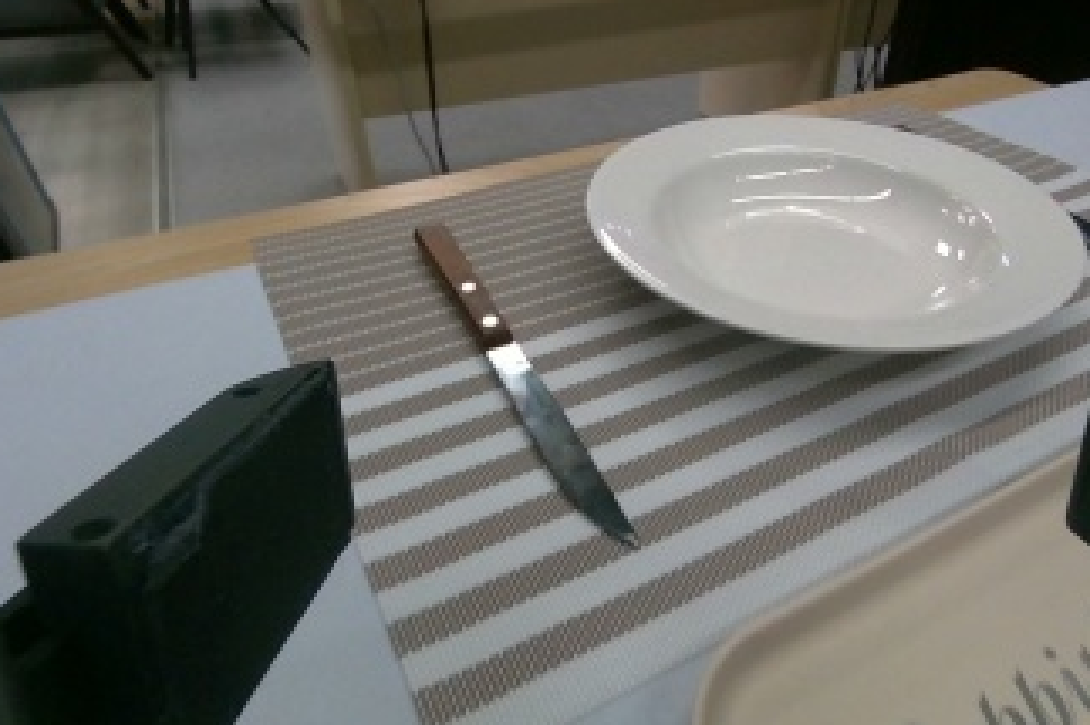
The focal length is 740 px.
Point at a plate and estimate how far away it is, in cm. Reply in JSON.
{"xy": [841, 234], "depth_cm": 37.1}
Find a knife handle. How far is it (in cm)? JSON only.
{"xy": [443, 254], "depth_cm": 33.5}
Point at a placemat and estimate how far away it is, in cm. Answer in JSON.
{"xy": [781, 450], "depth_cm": 25.8}
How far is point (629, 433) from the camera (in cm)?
26.3
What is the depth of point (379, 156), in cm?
218.5
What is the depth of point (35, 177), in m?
1.556
